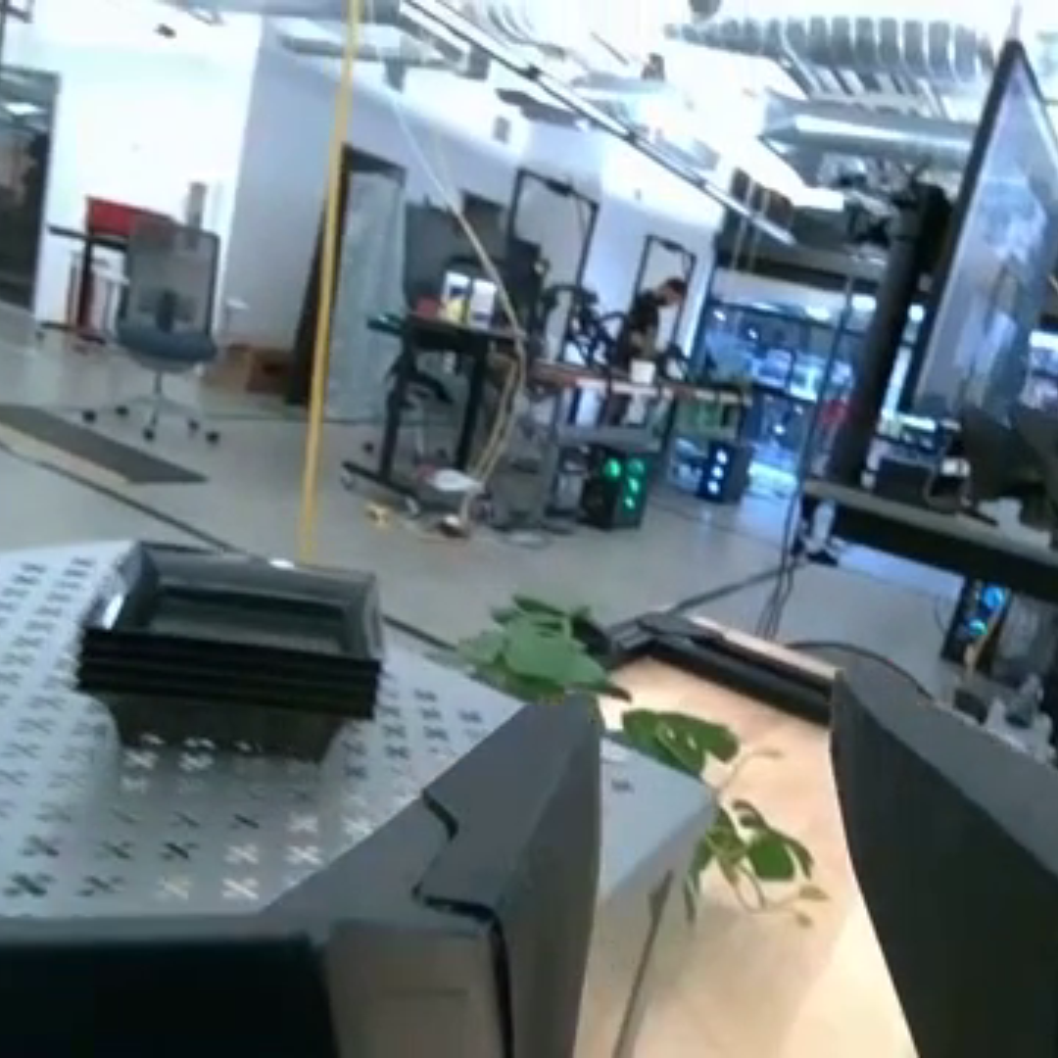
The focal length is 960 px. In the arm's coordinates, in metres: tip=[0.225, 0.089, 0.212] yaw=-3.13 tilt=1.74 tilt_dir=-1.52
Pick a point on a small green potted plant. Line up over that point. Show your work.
Small green potted plant: at (530, 659)
Going straight down, the gripper lands: below the picture
Error right in the picture ≈ -0.028 m
Error up in the picture ≈ 0.280 m
Picture right, in the arm's axes = (cos(yaw), sin(yaw)) = (cos(-3.13), sin(-3.13)) = (-1.000, -0.012)
Picture up, in the arm's axes = (-sin(yaw), cos(yaw)) = (0.012, -1.000)
Move = error right × picture right + error up × picture up = -0.028 × (-1.000, -0.012) + 0.280 × (0.012, -1.000) = (0.031, -0.280) m
Goal = tip + move = (0.225, 0.089) + (0.031, -0.280) = (0.256, -0.191) m
Distance to move = √(0.031² + (-0.280)²) = 0.282 m
Already lined up (within 0.02 m)? 0.282 ≥ 0.02, so no
